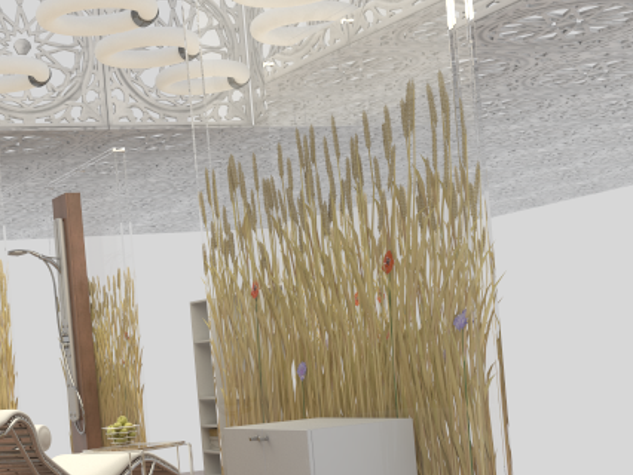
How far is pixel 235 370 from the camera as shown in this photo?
5078 mm

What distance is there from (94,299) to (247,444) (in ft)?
20.7

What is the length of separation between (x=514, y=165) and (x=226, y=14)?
989 cm

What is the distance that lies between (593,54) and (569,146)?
4369 mm

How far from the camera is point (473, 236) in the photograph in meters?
3.82

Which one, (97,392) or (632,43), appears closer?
(632,43)

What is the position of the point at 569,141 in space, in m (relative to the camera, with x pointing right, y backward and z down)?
(2.42, -13.24, -0.90)

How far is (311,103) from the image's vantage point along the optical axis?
4.48 meters

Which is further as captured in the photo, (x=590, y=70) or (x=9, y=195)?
(x=9, y=195)

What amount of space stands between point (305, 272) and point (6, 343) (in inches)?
162

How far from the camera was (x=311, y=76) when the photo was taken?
14.7 feet

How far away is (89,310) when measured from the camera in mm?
10361

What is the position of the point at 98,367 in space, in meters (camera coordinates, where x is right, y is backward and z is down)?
(-1.72, -10.28, 1.02)

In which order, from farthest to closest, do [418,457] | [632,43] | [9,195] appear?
[9,195] > [632,43] > [418,457]

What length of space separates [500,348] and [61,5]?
4.51 meters

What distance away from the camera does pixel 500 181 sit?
1597cm

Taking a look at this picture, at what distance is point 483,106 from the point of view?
10772 mm

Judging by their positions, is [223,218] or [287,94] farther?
[223,218]

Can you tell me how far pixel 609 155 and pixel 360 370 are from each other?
10782mm

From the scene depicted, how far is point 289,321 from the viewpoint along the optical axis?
4674 mm

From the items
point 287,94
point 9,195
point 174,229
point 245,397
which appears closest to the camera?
point 287,94

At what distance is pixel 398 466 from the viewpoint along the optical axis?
12.9ft

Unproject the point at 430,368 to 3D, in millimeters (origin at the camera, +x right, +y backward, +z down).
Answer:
(331, -3899, 386)
